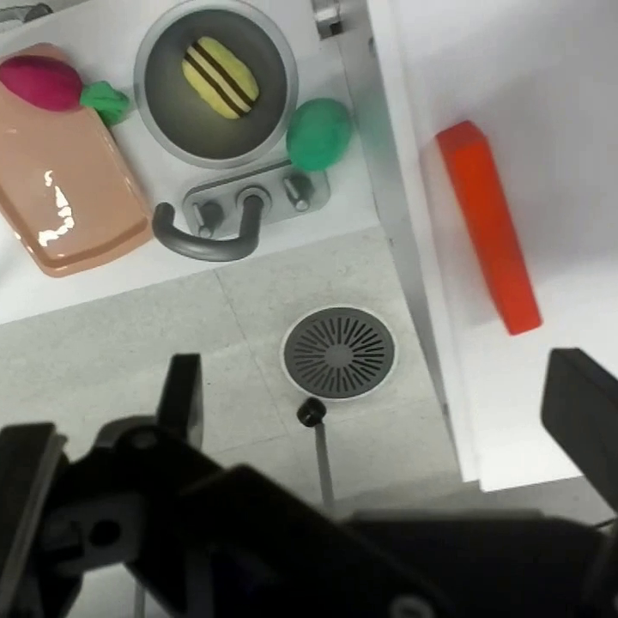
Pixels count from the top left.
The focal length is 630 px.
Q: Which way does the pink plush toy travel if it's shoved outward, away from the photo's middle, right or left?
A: left
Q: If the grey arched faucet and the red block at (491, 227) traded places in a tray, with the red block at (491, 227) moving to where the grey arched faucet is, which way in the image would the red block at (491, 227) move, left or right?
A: left
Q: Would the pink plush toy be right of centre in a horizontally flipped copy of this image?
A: yes
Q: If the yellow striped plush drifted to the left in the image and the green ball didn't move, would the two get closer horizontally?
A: no
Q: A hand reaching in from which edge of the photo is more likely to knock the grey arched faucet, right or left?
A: left
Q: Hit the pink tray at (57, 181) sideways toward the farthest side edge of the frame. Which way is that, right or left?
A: right
